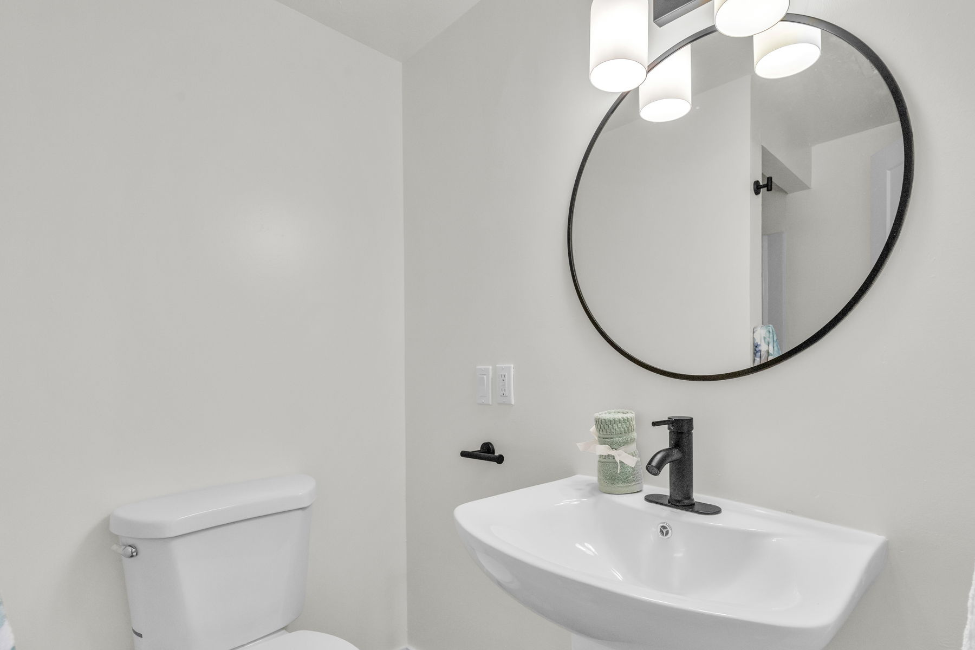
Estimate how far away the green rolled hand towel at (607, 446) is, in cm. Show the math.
Endpoints: (610, 409), (610, 493)
Actual size ≈ 18.4 cm
Size in the image = 493 - 409 = 84 px
Focal length ≈ 530 px
Depth = focal length × actual size / size in the image = 530 × 18.4 / 84 = 116.1 cm
